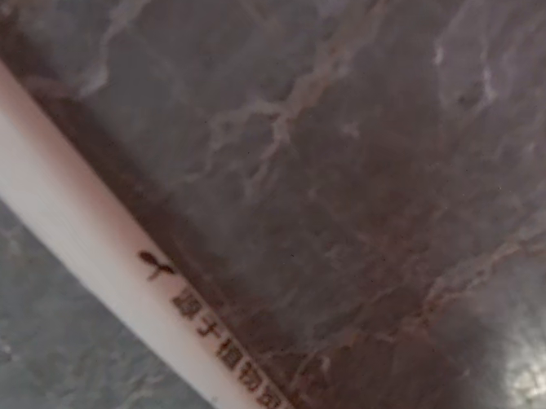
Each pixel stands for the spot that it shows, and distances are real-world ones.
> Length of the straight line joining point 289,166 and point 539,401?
Approximately 5.3 cm
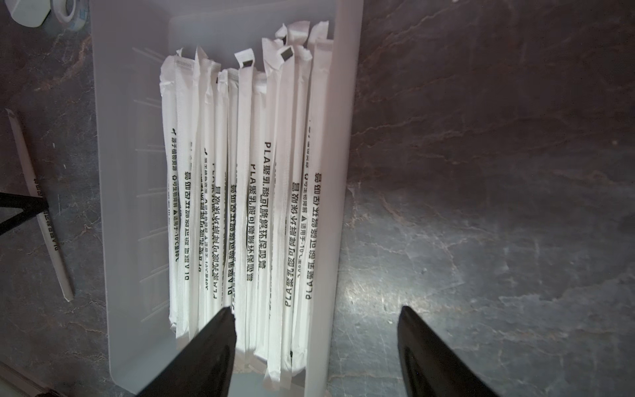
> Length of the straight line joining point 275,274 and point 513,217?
Approximately 16.1 cm
